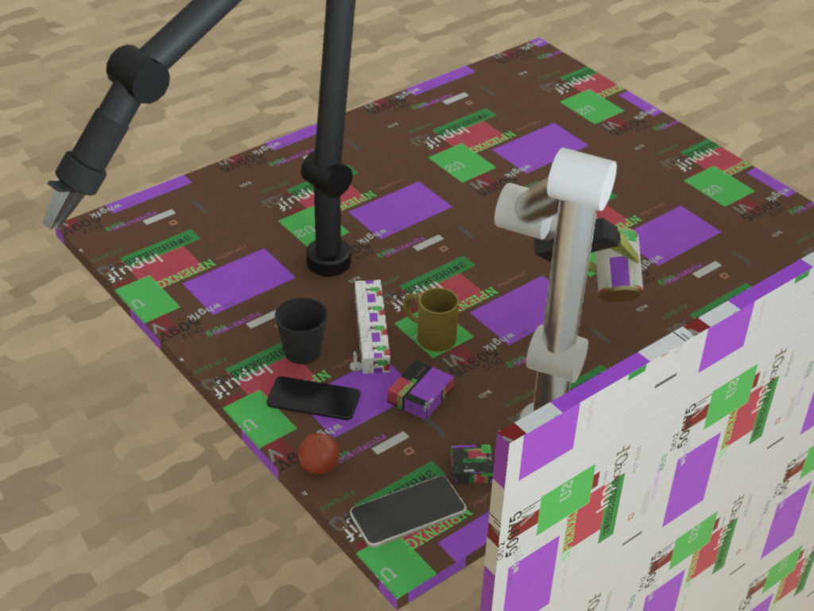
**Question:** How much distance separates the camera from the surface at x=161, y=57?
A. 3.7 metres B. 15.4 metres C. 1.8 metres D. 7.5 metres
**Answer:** C. 1.8 metres

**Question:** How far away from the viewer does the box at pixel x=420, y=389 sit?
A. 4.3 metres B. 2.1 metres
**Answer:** B. 2.1 metres

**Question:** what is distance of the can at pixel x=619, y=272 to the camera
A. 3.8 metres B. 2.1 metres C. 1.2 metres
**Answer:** B. 2.1 metres

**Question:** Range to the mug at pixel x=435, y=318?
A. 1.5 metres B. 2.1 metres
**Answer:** B. 2.1 metres

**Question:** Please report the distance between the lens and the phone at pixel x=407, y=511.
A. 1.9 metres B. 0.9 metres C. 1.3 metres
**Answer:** A. 1.9 metres

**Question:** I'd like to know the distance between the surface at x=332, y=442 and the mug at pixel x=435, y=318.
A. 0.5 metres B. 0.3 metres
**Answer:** B. 0.3 metres

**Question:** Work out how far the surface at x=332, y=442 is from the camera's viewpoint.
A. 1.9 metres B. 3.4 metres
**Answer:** A. 1.9 metres

